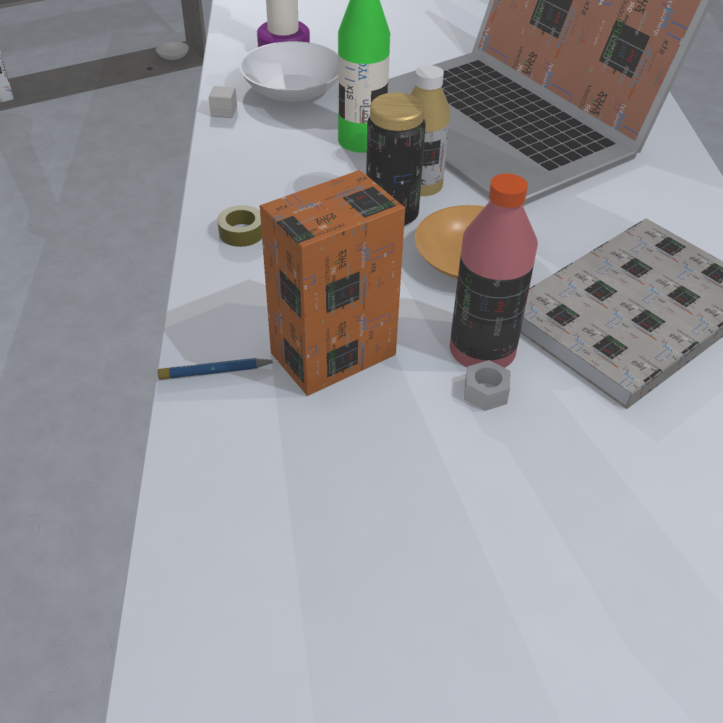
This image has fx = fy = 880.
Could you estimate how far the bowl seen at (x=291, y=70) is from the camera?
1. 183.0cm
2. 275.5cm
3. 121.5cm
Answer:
3
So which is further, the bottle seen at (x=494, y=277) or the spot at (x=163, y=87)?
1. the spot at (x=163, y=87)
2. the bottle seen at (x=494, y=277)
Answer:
1
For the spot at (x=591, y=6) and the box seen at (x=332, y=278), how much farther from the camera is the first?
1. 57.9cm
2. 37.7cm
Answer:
2
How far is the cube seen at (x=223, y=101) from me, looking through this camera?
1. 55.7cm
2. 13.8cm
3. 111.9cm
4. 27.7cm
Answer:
3
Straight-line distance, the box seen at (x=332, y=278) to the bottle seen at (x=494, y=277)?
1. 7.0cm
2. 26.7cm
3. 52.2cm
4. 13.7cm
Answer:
4
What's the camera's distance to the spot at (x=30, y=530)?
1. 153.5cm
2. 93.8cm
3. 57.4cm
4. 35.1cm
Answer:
1
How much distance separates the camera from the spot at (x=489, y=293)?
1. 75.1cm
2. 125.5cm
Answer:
1
